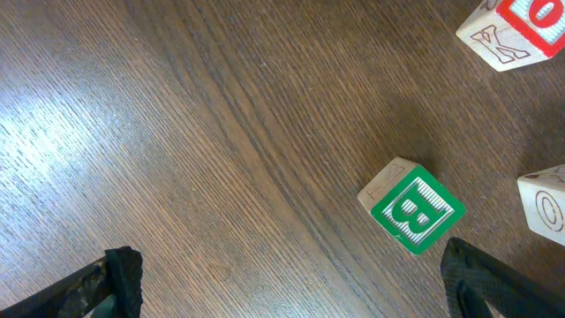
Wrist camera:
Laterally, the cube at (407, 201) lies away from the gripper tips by 6.8cm right.
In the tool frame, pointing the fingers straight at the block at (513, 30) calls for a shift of 11.8cm right and 6.8cm up.
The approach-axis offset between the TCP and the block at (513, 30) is 8.9cm.
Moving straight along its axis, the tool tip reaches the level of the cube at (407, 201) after 6.0cm.
